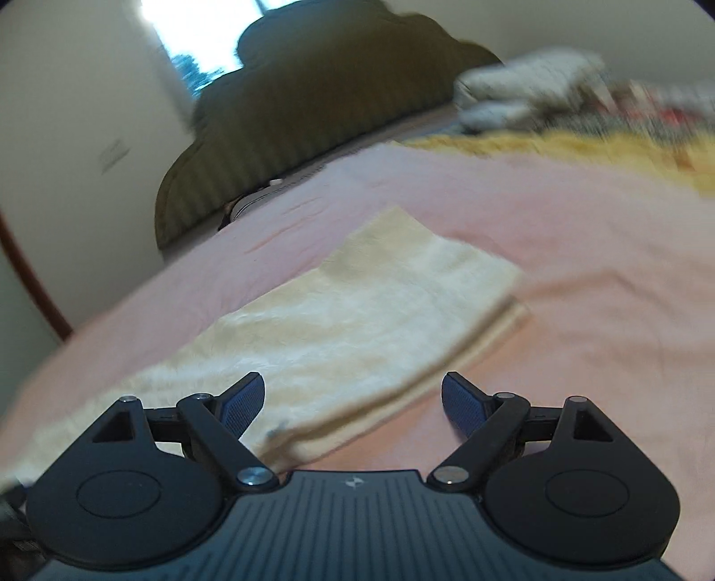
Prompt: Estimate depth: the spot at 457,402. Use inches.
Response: Approximately 4.8 in

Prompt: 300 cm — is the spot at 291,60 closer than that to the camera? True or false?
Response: True

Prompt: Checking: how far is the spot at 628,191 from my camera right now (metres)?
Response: Approximately 0.257 m

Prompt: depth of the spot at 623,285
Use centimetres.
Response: Approximately 17.2 cm

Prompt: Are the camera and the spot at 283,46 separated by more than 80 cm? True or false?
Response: True

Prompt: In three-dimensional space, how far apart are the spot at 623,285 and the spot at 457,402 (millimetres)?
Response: Approximately 155 mm

